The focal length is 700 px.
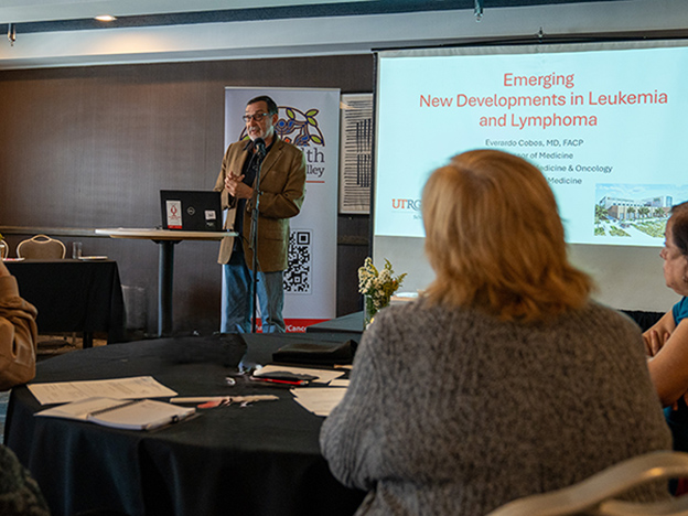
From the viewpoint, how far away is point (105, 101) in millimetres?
6802

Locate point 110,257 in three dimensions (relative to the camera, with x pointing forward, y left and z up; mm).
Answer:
(6885, 2328, 5)

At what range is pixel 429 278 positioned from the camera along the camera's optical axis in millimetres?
5168

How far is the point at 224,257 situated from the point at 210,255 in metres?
1.69

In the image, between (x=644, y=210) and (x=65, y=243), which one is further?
(x=65, y=243)

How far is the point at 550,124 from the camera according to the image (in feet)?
15.9

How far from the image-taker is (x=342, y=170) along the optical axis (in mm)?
6156

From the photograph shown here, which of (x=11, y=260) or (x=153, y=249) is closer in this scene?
(x=11, y=260)

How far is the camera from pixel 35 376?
5.69ft

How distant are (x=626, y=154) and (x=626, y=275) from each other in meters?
0.81

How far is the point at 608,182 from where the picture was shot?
4758 millimetres

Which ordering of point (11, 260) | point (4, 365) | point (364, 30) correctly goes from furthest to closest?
1. point (364, 30)
2. point (11, 260)
3. point (4, 365)

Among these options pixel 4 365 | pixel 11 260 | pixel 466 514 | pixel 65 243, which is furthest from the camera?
pixel 65 243

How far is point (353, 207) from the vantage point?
6.19 meters

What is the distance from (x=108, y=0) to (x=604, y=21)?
364cm

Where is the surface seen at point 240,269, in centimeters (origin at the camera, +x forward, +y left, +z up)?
(495, 74, -8)

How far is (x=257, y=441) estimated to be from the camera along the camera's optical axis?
4.13ft

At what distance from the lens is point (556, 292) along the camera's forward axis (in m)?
0.98

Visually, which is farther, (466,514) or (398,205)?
(398,205)

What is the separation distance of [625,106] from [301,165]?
222 cm

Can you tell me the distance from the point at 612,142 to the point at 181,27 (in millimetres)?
3777

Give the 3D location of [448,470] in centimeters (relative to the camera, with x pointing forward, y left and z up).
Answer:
(92, -14, -28)

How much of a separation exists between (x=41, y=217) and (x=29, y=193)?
298mm
